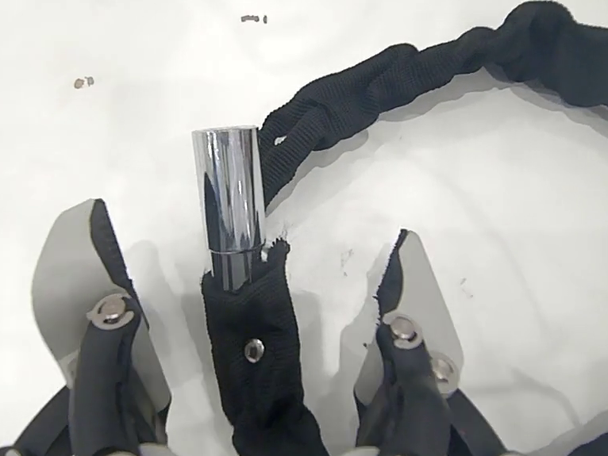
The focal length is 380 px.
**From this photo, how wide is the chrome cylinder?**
Side to side, the width of the chrome cylinder is about 0.018 meters.

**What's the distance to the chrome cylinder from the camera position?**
Relative to the camera, the chrome cylinder sits at a depth of 0.107 meters.

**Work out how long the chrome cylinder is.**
At full length, the chrome cylinder measures close to 0.046 meters.

